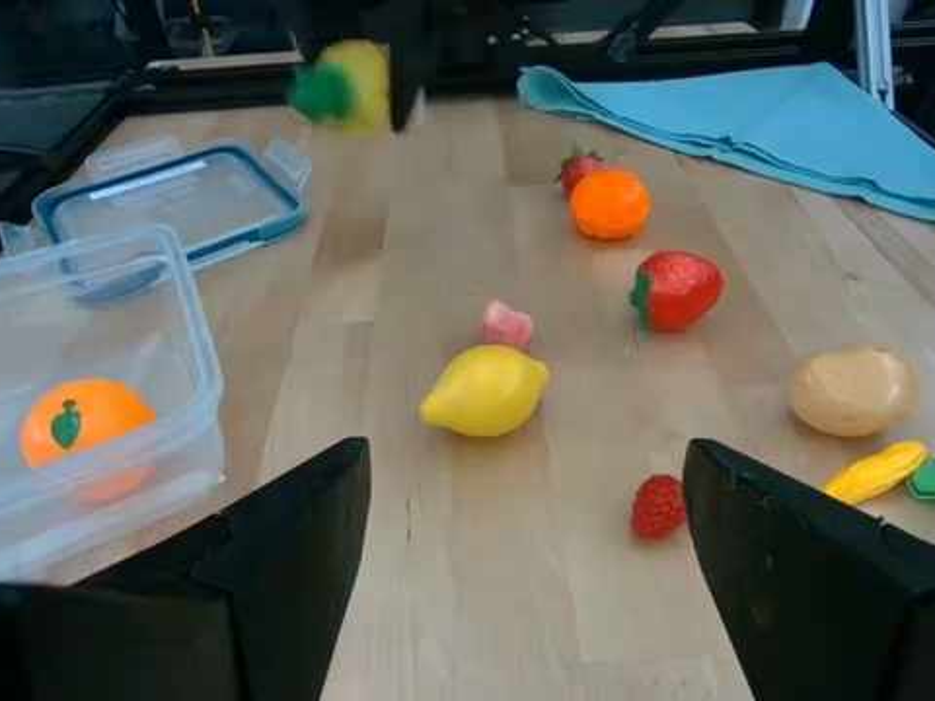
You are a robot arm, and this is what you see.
Under 10 centimeters from my fingertips to the orange toy fruit near 74,423? Yes or no?
no

